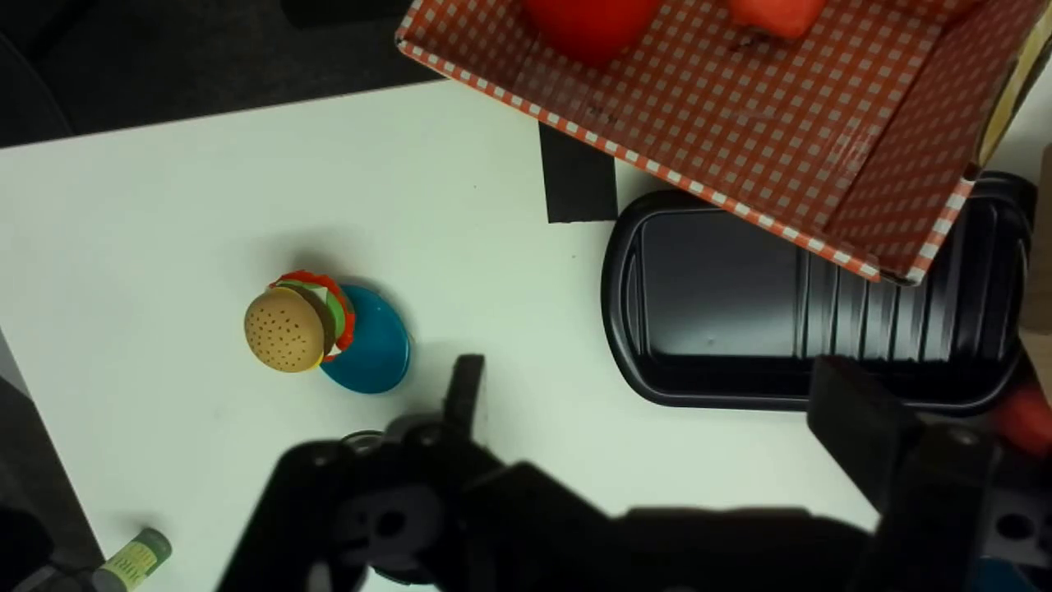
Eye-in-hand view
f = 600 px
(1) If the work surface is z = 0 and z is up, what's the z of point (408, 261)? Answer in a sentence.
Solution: Relative to the work surface, the height of point (408, 261) is 0.000 meters.
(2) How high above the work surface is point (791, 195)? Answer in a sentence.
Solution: Point (791, 195) is 0.033 meters above the work surface.
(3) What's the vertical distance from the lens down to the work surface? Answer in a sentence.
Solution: The lens's height over the work surface is 0.411 meters.
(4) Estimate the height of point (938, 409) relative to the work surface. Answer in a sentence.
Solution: Relative to the work surface, the height of point (938, 409) is 0.021 meters.
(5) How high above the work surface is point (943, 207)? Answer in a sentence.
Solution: Relative to the work surface, the height of point (943, 207) is 0.142 meters.
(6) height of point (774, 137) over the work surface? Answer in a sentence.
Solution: Relative to the work surface, the height of point (774, 137) is 0.023 meters.
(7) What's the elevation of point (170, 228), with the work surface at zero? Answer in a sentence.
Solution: Point (170, 228) is 0.000 meters above the work surface.
